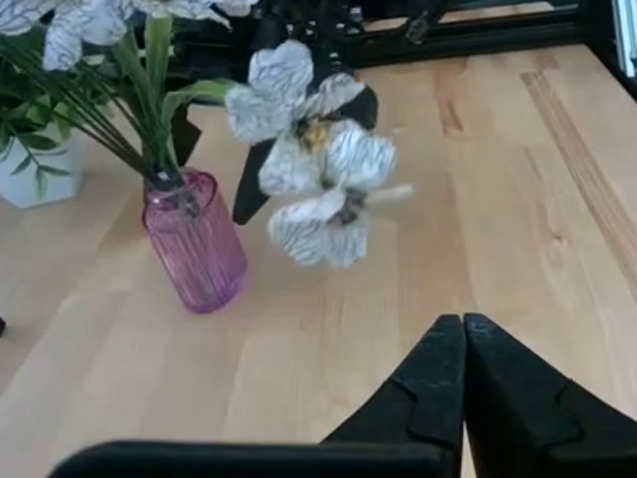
Question: Find the real distance, not the image one, between point column 436, row 388 and point column 317, row 348. I need it in centimetres. Roughly is fine.
Answer: Approximately 25 centimetres

Question: does point column 317, row 348 exceed 10 centimetres in distance from the camera
Answer: Yep

Question: Point column 583, row 306 from point column 132, row 375, distance (centimetres)? Roughly is fine.
Answer: Approximately 27 centimetres

Question: From the camera's point of view, is point column 132, row 375 more than 20 centimetres away?
Answer: Yep

Question: Depth-wise, point column 222, row 436 or point column 182, row 230: which comes first?
Answer: Point column 222, row 436

Question: What depth would a depth sensor at the camera report for point column 436, row 388 (centimetres)? Roughly is fine.
Answer: Approximately 7 centimetres

Question: Next, the distance between point column 365, row 92 and point column 182, row 230. I need it in centimetres. Roughly is fine.
Answer: Approximately 14 centimetres

Question: depth of point column 583, row 306
I need it in centimetres. Roughly is fine.
Answer: Approximately 29 centimetres

